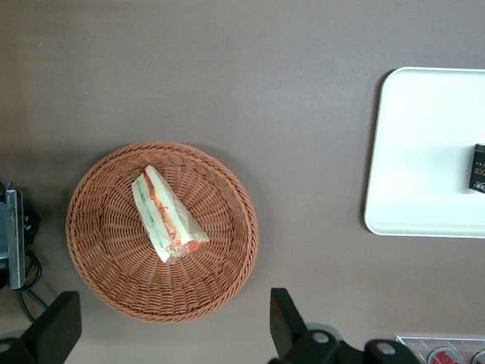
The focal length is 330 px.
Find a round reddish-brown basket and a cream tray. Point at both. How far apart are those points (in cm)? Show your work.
Round reddish-brown basket: at (109, 264), depth: about 54.3 cm
Cream tray: at (418, 147), depth: about 51.0 cm
Difference across the image: about 53.6 cm
Depth difference = 54.3 - 51.0 = 3.3 cm
Straight-line distance = sqrt(difference across the image^2 + depth difference^2) = sqrt(53.6^2 + 3.3^2) = 53.7 cm
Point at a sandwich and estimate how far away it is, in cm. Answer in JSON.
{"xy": [167, 215], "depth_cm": 44.0}
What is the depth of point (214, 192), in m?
0.518
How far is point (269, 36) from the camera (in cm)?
47.6
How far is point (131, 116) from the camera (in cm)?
50.4
